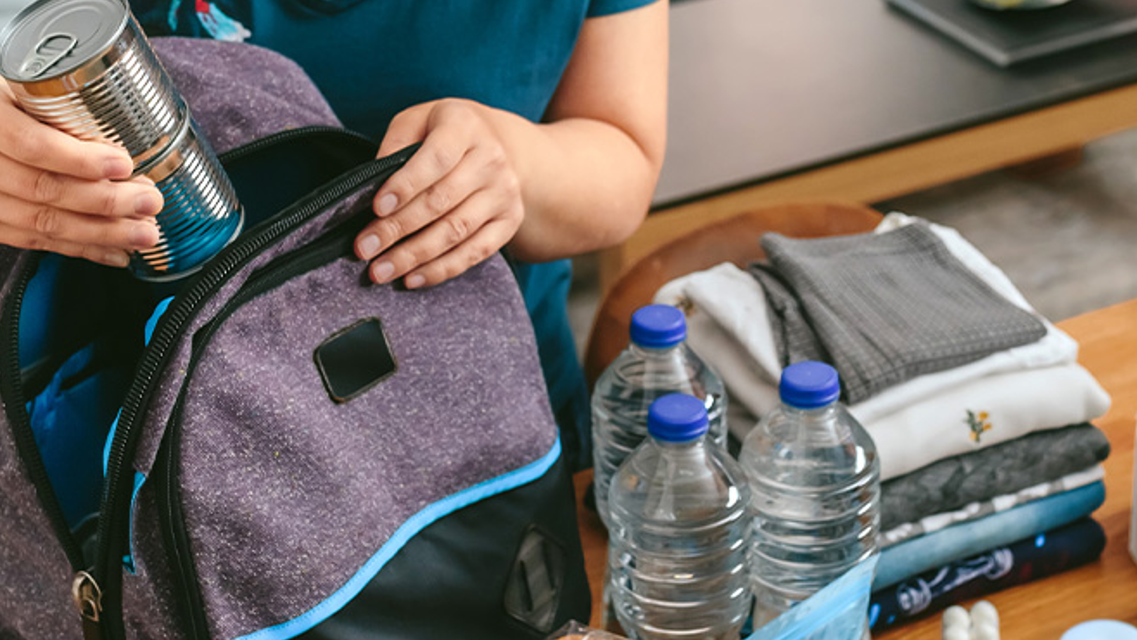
Q1. If you measured the canned food @ (125, 111) with a tape, what would you get along its longest side in centimeters? Round it. Spell it out.
A1. fourteen centimetres

Q2. What depth does the camera see the plastic water bottle @ (679, 544) at in centimeters? Round it. Spell it out.
A2. one hundred thirty-eight centimetres

